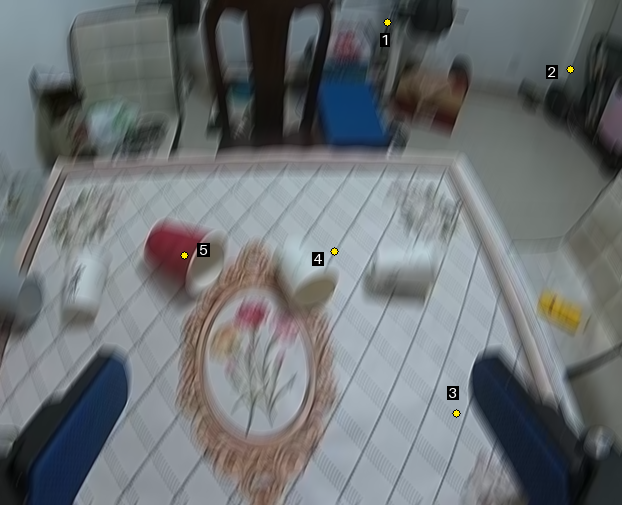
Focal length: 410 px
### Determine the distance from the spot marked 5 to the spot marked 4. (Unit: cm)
~25.6cm

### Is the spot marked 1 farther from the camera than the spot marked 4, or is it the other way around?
the spot marked 1

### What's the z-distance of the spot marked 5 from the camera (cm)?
~56.9cm

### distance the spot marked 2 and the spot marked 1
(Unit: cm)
~158.0cm

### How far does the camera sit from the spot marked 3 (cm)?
~52.6cm

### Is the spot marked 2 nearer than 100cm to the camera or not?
no

